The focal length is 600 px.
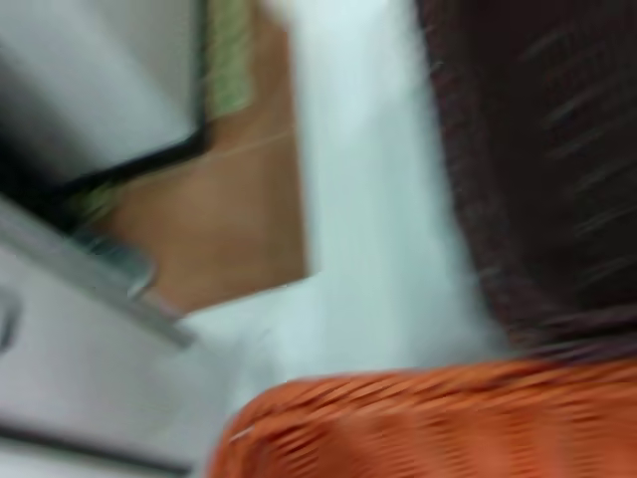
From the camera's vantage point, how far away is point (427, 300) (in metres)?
0.34

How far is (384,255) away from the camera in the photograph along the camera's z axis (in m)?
0.36

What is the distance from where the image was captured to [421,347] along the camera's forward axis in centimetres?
33.0

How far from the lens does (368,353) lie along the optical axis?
13.44 inches
